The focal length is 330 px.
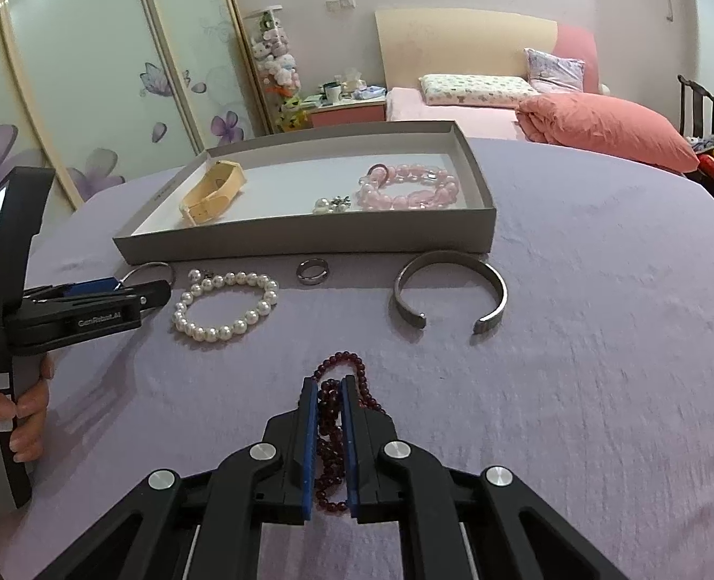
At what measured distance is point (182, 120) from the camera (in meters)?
1.275

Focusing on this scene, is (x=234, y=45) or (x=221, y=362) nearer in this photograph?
(x=221, y=362)

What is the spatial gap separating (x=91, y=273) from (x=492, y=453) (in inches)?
15.66

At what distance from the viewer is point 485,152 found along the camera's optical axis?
33.7 centimetres

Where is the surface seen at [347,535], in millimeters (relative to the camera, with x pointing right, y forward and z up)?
(-2, 105, -97)

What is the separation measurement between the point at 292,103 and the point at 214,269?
6.513ft

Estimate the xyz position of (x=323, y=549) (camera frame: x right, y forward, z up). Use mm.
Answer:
(-11, 101, -103)

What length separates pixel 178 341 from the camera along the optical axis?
19.2 centimetres

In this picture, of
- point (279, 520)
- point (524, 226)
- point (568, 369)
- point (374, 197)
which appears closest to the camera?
point (279, 520)

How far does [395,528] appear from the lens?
0.345ft

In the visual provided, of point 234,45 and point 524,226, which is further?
point 234,45

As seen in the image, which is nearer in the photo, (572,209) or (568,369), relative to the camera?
(568,369)

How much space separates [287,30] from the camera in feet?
5.322

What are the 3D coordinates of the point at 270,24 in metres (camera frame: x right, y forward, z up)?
(-0.472, 1.465, 1.614)

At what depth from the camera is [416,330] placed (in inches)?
6.92

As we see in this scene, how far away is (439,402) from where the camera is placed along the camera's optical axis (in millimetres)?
144

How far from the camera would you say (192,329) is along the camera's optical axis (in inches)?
7.46

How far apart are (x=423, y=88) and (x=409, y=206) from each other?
5.775 ft

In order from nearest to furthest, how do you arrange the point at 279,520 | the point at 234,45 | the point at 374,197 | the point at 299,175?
the point at 279,520
the point at 374,197
the point at 299,175
the point at 234,45

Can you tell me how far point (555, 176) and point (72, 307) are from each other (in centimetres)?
41.1

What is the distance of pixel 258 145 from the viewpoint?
38.0 centimetres

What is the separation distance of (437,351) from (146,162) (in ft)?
4.603

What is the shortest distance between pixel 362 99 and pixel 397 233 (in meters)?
1.840
